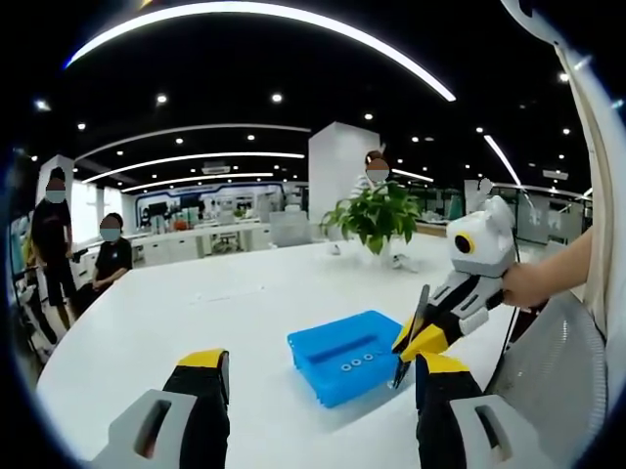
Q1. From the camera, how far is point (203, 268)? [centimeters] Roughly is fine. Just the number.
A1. 81

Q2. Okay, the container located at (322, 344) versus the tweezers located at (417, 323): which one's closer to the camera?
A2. tweezers

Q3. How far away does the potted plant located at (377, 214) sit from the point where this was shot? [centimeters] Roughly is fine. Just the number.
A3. 68

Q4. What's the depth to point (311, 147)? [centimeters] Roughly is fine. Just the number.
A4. 364

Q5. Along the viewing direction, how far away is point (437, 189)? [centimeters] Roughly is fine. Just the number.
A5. 454

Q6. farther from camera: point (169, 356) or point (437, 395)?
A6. point (169, 356)

